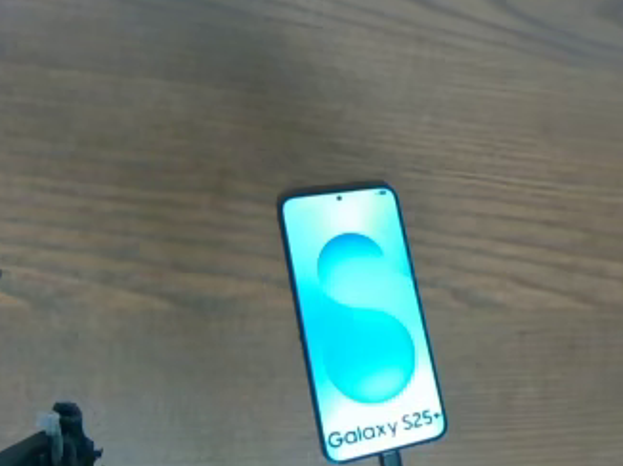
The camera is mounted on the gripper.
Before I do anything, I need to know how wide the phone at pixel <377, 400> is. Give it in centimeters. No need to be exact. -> The estimated width of the phone at pixel <377, 400> is 8 centimeters.
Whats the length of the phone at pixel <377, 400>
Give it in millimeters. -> The longest visible dimension of the phone at pixel <377, 400> is 158 millimeters.
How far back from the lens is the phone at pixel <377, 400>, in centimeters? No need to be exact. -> In camera coordinates, the phone at pixel <377, 400> has a depth of 36 centimeters.
